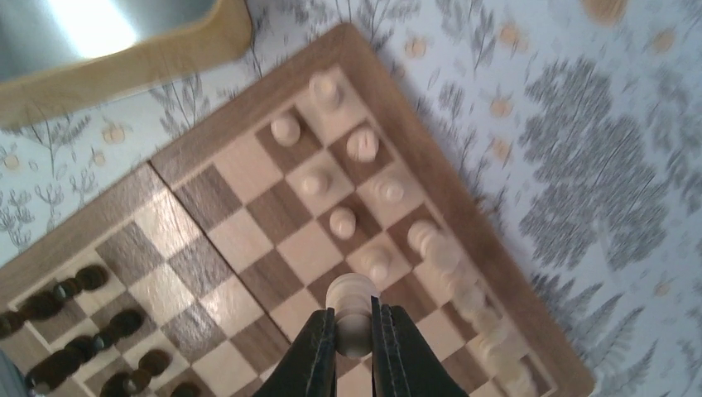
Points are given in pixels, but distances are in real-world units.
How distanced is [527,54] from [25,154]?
33.4cm

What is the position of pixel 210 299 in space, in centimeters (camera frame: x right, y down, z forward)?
(-8.6, 6.0, 21.6)

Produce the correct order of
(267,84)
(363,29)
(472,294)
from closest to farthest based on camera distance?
(472,294), (267,84), (363,29)

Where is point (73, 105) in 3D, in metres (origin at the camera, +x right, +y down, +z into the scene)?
(-0.171, -0.059, 0.215)

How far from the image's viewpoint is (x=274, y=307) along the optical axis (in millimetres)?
218

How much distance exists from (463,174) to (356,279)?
156mm

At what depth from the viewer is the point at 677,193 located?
249 millimetres

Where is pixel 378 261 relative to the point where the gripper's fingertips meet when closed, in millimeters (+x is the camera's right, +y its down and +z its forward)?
(14, 3, 121)

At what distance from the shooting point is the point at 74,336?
0.215 metres

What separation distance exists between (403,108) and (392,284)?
0.107 m

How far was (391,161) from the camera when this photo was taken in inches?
8.38

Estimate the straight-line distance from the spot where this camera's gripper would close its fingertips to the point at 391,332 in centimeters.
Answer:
2.3

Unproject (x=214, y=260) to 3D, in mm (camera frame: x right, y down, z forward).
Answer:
(-83, 35, 213)

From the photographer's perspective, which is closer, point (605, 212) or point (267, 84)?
point (267, 84)

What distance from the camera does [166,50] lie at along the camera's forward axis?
182mm

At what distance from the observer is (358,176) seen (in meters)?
0.213

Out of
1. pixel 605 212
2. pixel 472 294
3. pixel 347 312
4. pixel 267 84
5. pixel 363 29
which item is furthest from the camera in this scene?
pixel 605 212

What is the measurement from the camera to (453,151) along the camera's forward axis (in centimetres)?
23.9

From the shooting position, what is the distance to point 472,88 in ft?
0.770

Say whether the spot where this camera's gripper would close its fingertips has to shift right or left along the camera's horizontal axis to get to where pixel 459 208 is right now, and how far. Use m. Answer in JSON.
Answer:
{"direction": "right", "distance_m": 0.064}

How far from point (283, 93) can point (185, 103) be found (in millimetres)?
71

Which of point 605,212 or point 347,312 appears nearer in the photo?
point 347,312

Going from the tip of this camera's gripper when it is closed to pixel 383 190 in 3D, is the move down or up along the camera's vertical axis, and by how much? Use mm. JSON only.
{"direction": "up", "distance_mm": 39}

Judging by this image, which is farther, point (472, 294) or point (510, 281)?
point (510, 281)

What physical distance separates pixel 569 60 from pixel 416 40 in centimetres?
10.4

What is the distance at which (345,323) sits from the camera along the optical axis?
3.26 inches

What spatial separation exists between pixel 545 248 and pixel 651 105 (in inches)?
4.75
